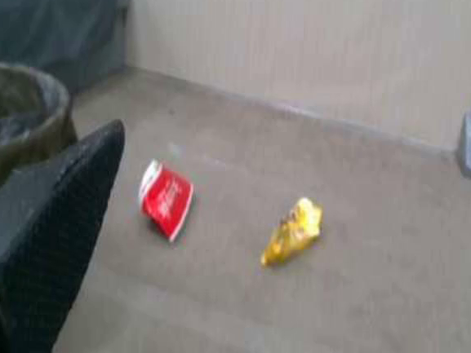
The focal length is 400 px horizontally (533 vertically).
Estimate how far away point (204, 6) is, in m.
1.372
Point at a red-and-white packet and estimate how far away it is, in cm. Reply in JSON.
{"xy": [165, 191], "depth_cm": 75.9}
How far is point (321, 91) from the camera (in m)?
1.357
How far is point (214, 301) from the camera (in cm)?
64.6
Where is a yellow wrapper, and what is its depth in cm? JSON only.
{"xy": [298, 228], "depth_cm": 78.1}
